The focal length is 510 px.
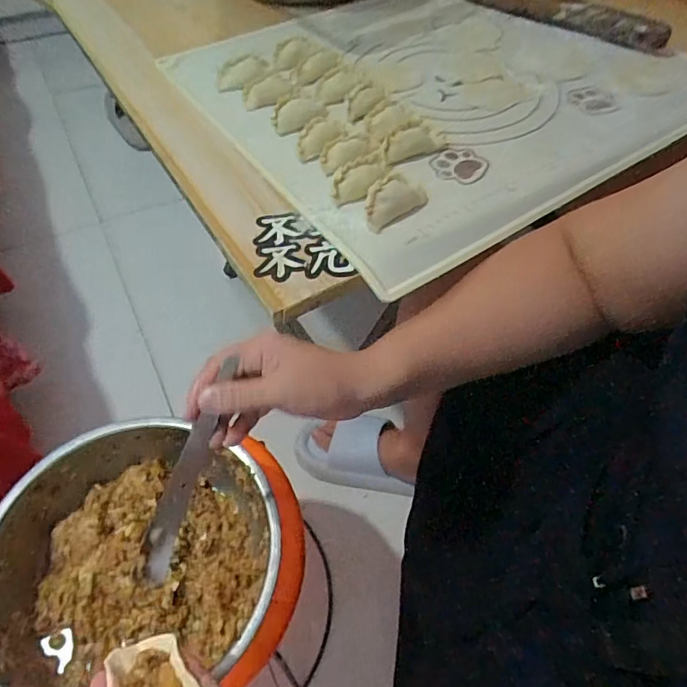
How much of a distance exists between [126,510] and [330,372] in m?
0.24

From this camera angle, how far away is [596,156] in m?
0.46

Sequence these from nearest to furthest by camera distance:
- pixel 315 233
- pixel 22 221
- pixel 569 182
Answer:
pixel 315 233 < pixel 569 182 < pixel 22 221

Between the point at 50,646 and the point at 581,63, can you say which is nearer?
the point at 50,646

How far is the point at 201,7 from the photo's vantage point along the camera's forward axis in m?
0.64

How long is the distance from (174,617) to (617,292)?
0.44 m

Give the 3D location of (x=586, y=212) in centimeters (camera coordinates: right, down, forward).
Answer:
(18.4, -9.9, 38.7)

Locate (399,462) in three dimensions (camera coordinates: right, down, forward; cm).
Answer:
(8.4, 17.9, 77.2)

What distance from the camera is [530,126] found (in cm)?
49.1

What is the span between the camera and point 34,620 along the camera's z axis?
1.356 ft

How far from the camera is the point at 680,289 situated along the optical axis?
366 mm

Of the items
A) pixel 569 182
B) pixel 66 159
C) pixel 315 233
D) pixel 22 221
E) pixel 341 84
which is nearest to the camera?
pixel 315 233

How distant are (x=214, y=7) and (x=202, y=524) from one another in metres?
0.60

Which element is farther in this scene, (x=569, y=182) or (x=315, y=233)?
(x=569, y=182)

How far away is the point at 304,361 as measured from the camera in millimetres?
353

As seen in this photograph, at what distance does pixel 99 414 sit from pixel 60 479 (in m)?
0.51

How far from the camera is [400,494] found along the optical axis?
2.638ft

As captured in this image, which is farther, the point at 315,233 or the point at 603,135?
the point at 603,135

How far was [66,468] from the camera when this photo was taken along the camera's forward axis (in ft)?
1.49

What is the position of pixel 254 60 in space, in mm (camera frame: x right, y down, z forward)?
(-89, -285, 517)

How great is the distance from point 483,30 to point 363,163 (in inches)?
12.03

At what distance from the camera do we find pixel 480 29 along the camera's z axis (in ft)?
1.95

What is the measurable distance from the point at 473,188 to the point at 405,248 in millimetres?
97
